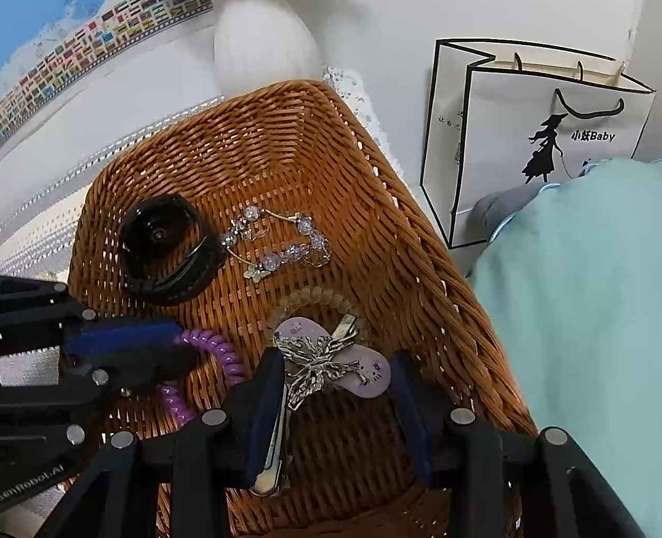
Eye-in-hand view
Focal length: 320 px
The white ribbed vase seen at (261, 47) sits 20 centimeters from the camera.
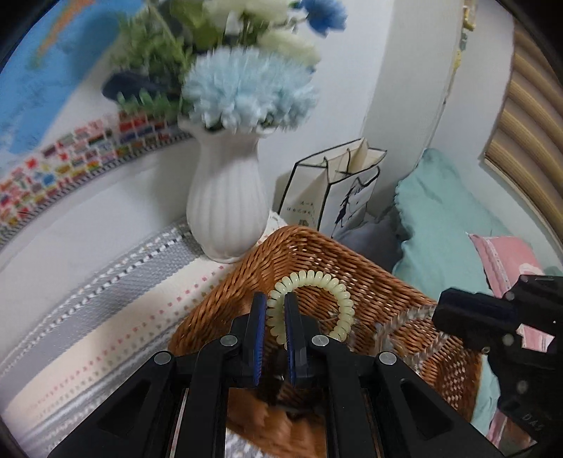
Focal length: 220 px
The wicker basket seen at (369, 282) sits 21 centimeters from the camera.
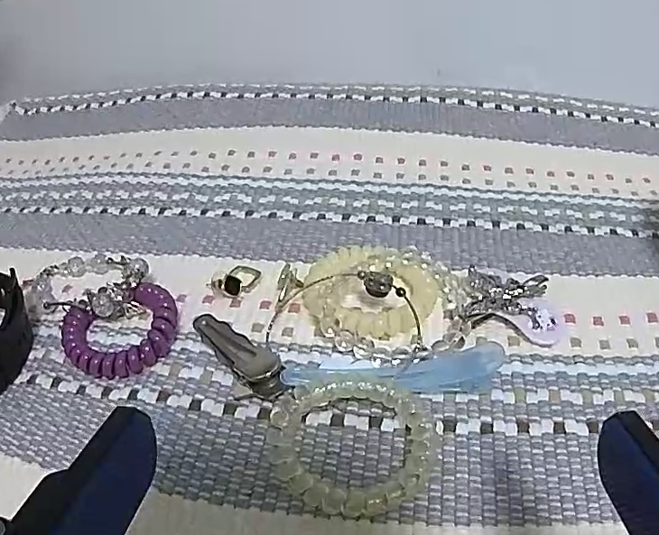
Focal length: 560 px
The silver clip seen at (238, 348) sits 21 centimeters from the camera.
